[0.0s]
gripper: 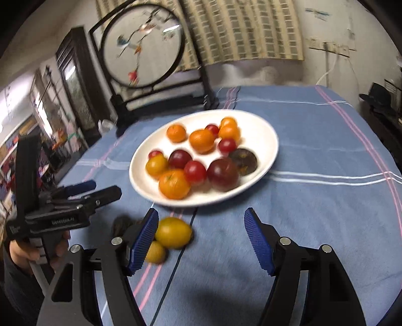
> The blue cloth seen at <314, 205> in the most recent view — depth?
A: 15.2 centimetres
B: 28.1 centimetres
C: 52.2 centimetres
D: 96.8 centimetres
A
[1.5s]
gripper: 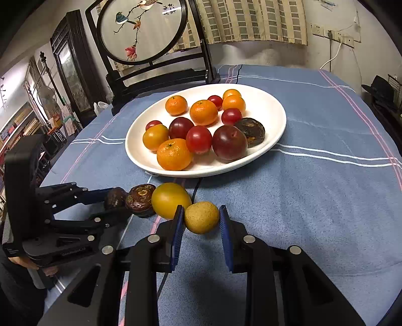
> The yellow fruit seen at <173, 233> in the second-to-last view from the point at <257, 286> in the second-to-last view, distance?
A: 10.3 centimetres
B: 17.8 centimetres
A
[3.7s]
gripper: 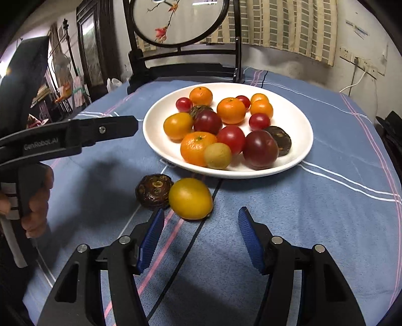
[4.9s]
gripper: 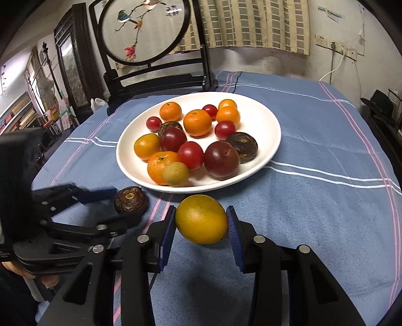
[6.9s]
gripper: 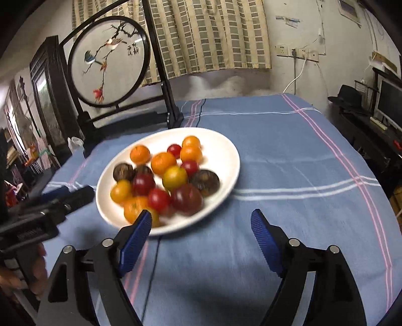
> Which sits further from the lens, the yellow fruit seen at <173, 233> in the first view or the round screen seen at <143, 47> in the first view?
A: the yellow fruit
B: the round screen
B
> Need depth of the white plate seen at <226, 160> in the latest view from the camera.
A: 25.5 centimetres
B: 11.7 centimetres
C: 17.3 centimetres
A
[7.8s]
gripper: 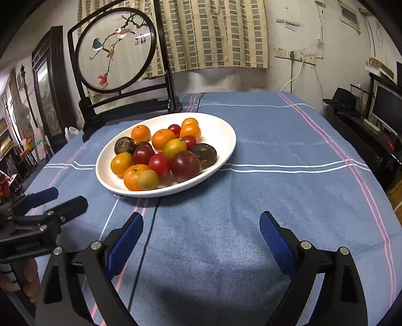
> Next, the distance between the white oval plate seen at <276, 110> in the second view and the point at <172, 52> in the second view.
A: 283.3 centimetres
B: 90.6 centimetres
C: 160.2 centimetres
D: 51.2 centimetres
B
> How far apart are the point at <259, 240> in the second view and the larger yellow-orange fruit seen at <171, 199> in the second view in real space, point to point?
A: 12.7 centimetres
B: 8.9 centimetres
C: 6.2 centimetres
B
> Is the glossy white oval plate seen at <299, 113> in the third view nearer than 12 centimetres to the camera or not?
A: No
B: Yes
A
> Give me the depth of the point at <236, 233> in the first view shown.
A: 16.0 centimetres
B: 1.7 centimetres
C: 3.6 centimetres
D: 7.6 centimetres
A
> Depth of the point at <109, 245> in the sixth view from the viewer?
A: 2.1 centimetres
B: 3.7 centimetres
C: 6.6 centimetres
C
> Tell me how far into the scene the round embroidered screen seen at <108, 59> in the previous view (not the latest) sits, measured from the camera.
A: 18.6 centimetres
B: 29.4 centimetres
B
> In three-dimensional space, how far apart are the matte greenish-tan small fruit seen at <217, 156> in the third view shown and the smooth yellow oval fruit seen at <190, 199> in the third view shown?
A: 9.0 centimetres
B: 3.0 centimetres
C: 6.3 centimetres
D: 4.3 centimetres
D
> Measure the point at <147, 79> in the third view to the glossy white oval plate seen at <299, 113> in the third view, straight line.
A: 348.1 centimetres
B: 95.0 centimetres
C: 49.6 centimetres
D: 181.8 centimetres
C
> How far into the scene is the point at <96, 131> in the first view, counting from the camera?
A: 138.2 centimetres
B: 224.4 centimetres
A
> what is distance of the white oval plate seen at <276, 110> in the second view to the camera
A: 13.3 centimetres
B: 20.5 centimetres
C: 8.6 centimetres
B
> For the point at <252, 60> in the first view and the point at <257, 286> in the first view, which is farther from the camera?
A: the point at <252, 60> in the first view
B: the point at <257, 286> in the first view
A
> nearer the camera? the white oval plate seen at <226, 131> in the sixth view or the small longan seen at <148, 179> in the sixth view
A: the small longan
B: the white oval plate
A
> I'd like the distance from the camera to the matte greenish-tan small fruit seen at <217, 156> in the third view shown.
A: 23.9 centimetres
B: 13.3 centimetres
B
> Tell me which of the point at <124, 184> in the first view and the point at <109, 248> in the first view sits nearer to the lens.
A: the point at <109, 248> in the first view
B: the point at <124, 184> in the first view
A
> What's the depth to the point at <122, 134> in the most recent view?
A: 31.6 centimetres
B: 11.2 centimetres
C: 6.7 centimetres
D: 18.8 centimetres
A
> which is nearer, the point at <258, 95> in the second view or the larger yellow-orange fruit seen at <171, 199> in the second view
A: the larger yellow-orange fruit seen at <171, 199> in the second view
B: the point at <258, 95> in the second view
A
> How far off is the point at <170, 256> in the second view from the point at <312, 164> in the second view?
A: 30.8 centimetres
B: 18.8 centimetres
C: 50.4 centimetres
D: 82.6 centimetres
B
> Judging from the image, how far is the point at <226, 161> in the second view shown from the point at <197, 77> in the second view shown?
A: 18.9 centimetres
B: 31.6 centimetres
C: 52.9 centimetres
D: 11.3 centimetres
B
